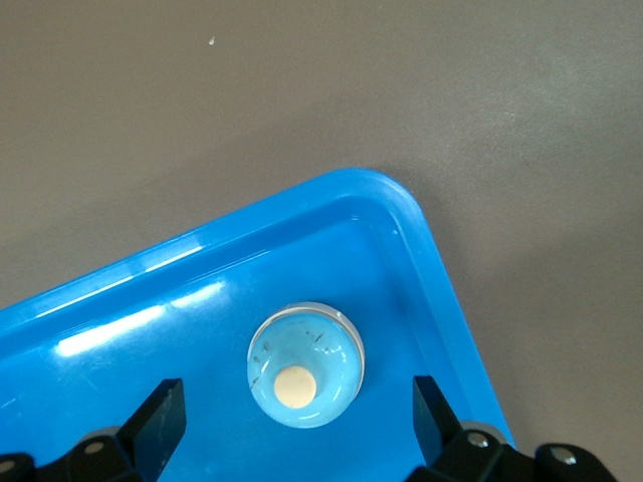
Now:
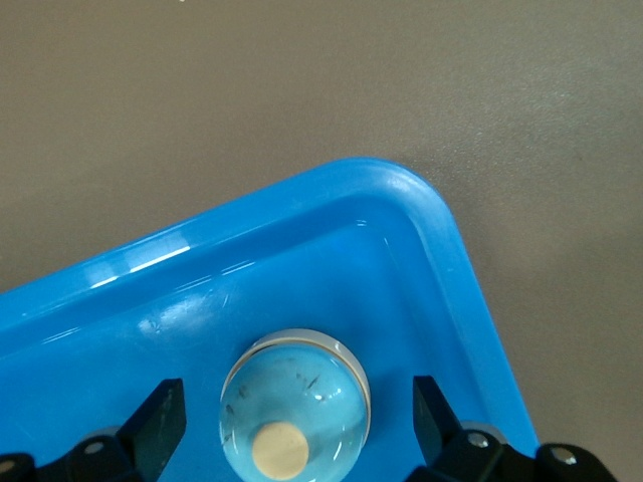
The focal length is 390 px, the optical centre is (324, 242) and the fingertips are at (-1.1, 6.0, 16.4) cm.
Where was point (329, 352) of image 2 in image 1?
[331, 318]
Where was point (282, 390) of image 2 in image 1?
[296, 343]
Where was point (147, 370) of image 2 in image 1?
[188, 336]
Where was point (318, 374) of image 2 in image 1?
[323, 332]
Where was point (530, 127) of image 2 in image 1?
[488, 139]
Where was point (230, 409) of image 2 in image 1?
[257, 359]
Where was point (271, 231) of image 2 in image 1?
[283, 226]
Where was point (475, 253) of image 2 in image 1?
[445, 241]
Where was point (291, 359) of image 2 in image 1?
[302, 322]
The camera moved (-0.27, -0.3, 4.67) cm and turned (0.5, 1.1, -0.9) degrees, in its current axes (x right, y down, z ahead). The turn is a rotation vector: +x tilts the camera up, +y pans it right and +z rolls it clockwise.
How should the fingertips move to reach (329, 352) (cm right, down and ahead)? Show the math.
Same point in image 1: (331, 318)
Lens distortion: small
Corrected for the turn = (331, 318) rotated by (-0.5, -1.1, 0.9) degrees = (322, 322)
Shift in y = 322 - 352 = -30 px
Pixels from centre = 322 - 242 = 80 px
Depth = (focal length * move down - pixels from centre * move ahead) / shift = (390 * (-0.3) - 80 * 4.67) / (-30) = (-117 - 373.6) / (-30) = -490.6 / (-30) = 16.4 cm
Right of the camera = (x - centre x) * depth / focal length = (329 - 324) * 16.4 / 390 = 0.2 cm
Down from the camera = (y - centre y) * depth / focal length = (352 - 242) * 16.4 / 390 = 4.6 cm
Offset = (right, down, depth) - fingertips = (0.2, 4.6, 16.4) - (-1.1, 6.0, 16.4) = (1.3, -1.4, 0.0) cm
Between the fingers? maybe
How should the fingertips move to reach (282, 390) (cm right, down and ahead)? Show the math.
Same point in image 1: (296, 343)
Lens distortion: small
Corrected for the turn = (296, 343) rotated by (-0.5, -1.1, 0.9) degrees = (287, 346)
Shift in y = 346 - 390 = -44 px
Pixels from centre = 346 - 242 = 104 px
Depth = (focal length * move down - pixels from centre * move ahead) / shift = (390 * (-0.3) - 104 * 4.67) / (-44) = (-117 - 485.68) / (-44) = -602.68 / (-44) = 13.7 cm
Right of the camera = (x - centre x) * depth / focal length = (282 - 324) * 13.7 / 390 = -1.5 cm
Down from the camera = (y - centre y) * depth / focal length = (390 - 242) * 13.7 / 390 = 5.2 cm
Offset = (right, down, depth) - fingertips = (-1.5, 5.2, 13.7) - (-1.1, 6.0, 16.4) = (-0.4, -0.8, -2.7) cm
Between the fingers? maybe
